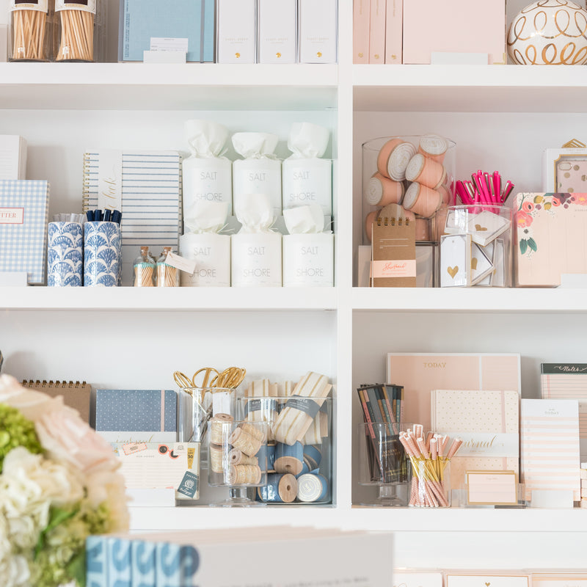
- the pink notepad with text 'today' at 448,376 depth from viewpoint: 186 cm
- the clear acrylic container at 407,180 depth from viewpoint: 182 cm
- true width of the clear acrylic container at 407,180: 17 cm
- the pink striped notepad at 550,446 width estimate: 9 cm
